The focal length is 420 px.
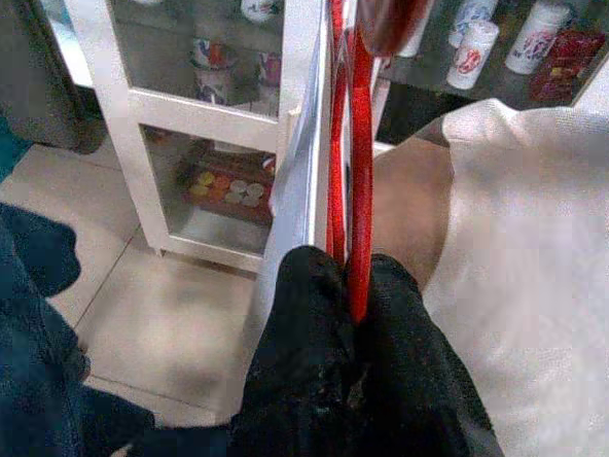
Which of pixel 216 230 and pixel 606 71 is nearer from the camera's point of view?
pixel 606 71

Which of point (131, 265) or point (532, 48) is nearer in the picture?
point (532, 48)

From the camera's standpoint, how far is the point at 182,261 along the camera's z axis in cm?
98.0

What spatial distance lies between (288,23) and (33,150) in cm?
103.4

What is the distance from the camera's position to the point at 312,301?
68 mm

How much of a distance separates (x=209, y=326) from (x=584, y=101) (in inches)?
29.98

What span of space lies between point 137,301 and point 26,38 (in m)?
0.615

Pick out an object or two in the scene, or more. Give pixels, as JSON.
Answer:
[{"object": "red hanger", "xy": [359, 192]}]

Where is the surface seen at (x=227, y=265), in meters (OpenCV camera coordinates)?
(-0.178, 0.085, 0.973)

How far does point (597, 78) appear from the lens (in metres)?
0.491

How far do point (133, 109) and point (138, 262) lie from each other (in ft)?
1.378

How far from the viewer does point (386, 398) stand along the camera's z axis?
0.060 m

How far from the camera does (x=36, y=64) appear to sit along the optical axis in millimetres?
953

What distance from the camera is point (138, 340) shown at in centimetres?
86.2

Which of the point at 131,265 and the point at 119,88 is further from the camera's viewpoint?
the point at 131,265

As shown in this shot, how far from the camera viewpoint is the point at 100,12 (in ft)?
1.823

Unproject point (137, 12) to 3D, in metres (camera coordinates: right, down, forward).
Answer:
(-0.242, -0.313, 0.604)

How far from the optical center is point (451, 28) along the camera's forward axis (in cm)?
58.9
